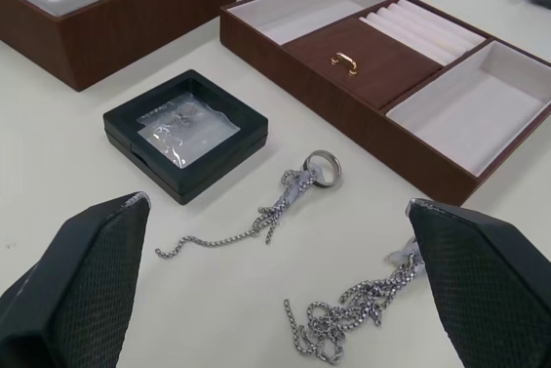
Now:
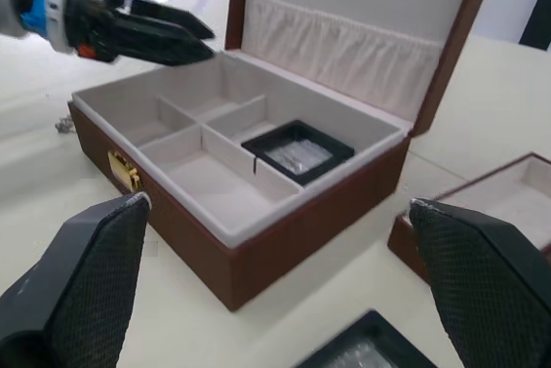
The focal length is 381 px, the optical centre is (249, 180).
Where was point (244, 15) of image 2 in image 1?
out of view
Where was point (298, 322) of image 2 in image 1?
[136, 93]
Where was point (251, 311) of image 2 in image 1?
[95, 89]
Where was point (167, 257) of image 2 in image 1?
[15, 58]
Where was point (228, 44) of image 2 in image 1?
out of view
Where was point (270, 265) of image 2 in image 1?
[107, 46]
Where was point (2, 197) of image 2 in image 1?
out of view
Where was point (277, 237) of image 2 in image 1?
[106, 16]
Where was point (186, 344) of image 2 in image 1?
[34, 113]
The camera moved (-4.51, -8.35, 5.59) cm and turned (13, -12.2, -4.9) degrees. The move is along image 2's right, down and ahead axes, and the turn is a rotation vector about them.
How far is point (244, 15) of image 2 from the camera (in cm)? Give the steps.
Match in image 1: out of view, so can't triangulate
Depth by eye ≈ 39.7 cm
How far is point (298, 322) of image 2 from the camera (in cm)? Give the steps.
Match in image 1: (136, 93)
Lens distortion: small
Corrected for the turn = (136, 93) rotated by (-13, 12.2, 4.9) degrees = (226, 177)
Shift in y = 177 - 322 = -145 px
Pixels from centre = 177 - 180 = -3 px
Depth = (focal length × move down - pixels from centre × move ahead) / shift = (381 × (-8.35) - (-3) × 5.59) / (-145) = (-3181.35 - (-16.77)) / (-145) = -3164.58 / (-145) = 21.8 cm
